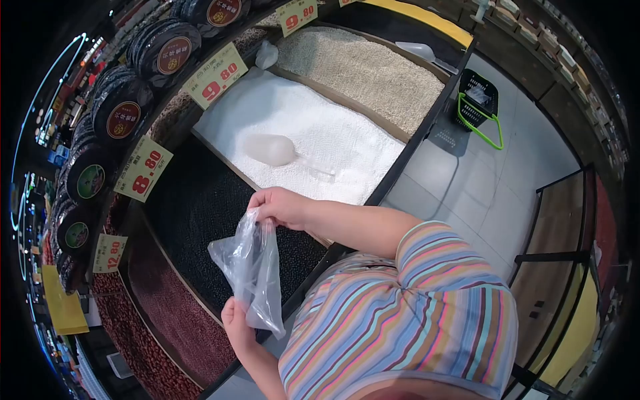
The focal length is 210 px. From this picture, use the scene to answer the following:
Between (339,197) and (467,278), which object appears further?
(339,197)

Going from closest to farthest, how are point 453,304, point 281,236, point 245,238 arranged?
point 453,304, point 245,238, point 281,236

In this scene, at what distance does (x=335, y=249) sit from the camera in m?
0.545

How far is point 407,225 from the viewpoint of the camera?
1.153 feet

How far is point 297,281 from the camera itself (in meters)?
0.547

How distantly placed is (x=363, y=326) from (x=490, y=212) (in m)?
1.595

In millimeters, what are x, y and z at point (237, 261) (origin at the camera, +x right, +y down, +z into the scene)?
(-142, 90, 310)

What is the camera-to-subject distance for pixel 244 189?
1.914 ft

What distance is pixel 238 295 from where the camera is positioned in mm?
331

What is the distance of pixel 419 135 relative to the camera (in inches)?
22.83

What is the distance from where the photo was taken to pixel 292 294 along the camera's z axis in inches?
21.26

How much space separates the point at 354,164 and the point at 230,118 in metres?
0.467

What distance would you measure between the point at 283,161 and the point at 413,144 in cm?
40.1

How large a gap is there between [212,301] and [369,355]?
22.25 inches

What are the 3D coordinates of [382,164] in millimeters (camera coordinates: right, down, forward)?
(177, -126, 587)

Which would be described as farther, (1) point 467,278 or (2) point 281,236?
(2) point 281,236

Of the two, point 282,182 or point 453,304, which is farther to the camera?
point 282,182

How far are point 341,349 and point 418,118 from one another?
2.199 feet

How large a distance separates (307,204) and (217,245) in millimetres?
170

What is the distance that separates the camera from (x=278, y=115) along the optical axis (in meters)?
0.619

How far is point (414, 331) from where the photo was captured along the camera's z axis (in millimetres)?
156

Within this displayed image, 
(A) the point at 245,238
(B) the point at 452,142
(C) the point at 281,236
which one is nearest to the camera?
(A) the point at 245,238

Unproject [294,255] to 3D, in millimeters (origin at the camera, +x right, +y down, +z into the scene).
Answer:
(-80, 135, 559)
